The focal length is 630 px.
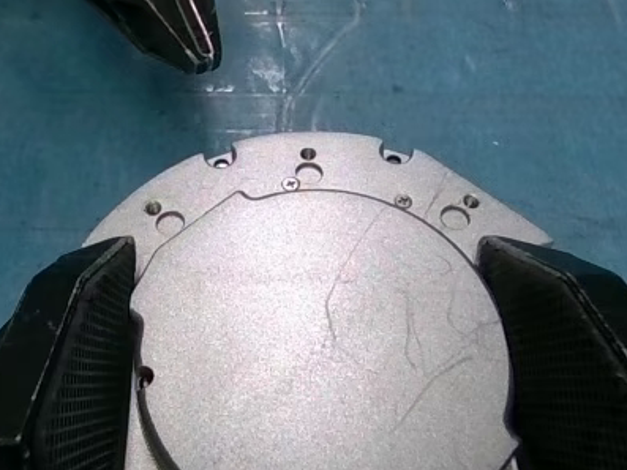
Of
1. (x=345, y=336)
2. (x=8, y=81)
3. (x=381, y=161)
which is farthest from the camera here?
(x=8, y=81)

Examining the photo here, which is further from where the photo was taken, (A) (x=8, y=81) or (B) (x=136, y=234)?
(A) (x=8, y=81)

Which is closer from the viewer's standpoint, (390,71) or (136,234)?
(136,234)

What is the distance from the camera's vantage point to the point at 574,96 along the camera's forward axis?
17.6 centimetres

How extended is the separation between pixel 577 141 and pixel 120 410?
13.6 cm

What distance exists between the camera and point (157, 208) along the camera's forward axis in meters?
0.104

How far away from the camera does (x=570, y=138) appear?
0.169 metres

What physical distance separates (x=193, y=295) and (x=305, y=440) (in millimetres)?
25

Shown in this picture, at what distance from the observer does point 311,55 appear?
0.177 metres

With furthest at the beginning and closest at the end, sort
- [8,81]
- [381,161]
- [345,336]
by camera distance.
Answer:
[8,81] > [381,161] > [345,336]

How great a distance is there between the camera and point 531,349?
87mm

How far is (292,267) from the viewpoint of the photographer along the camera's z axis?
9.1cm

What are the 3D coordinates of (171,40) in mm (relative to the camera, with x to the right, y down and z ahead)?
(-32, -45, 138)

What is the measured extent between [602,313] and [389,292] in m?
0.026

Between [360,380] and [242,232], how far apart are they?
2.8 cm

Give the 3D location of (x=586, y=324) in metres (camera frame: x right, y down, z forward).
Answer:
(0.031, 0.010, 0.076)

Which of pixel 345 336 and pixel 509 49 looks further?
pixel 509 49

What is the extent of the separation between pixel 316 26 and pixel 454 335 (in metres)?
0.123

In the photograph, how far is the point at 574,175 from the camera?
0.538 feet

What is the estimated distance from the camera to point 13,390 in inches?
2.40

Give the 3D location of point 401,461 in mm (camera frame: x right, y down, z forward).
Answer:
(10, 27, 77)

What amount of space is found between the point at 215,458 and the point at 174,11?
101mm

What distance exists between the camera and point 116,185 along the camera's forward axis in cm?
15.3
